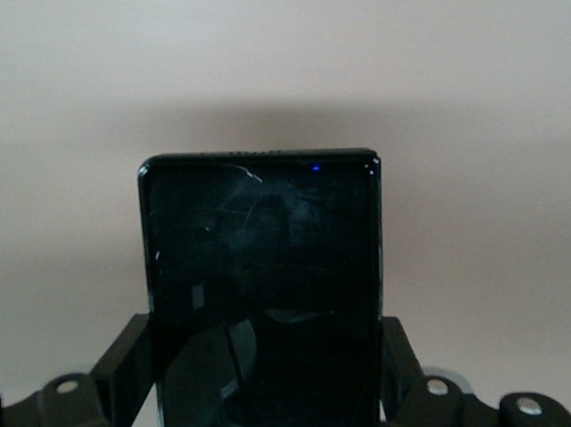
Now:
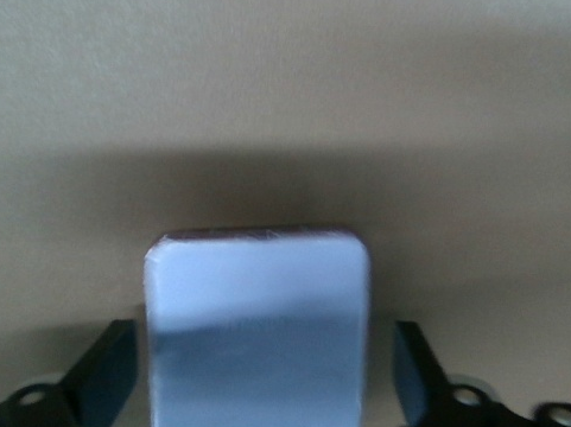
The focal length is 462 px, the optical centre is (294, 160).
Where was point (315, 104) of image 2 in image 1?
[557, 163]
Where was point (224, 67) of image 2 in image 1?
[516, 144]
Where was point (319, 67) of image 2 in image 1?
[563, 144]
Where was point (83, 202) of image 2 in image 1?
[440, 207]
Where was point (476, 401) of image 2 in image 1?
on the gripper
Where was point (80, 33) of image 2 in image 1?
[453, 128]
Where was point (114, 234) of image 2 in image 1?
[450, 223]
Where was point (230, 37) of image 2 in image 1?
[522, 129]
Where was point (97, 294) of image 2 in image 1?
[438, 251]
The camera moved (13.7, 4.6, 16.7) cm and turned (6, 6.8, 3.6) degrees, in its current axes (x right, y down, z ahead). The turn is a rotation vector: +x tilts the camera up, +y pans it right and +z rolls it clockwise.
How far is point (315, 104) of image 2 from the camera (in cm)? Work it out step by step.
In image 1: (557, 163)
Lens distortion: small
With the camera's turn undone = (557, 163) rotated by (-6, -6.8, -3.6) degrees = (491, 196)
Disparity in x = 491 − 315 = 176 px
Pixels from centre = 491 − 294 = 197 px
Depth = (focal length × move right − pixels from centre × move ahead) / disparity = (462 × 13.7 − 197 × 16.7) / 176 = (6329.4 − 3289.9) / 176 = 3039.5 / 176 = 17.3 cm
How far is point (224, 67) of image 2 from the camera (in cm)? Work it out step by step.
In image 1: (516, 144)
Lens distortion: small
With the camera's turn undone = (516, 144) rotated by (-6, -6.8, -3.6) degrees = (452, 180)
Disparity in x = 452 − 224 = 228 px
Pixels from centre = 452 − 294 = 158 px
Depth = (focal length × move right − pixels from centre × move ahead) / disparity = (462 × 13.7 − 158 × 16.7) / 228 = (6329.4 − 2638.6) / 228 = 3690.8 / 228 = 16.2 cm
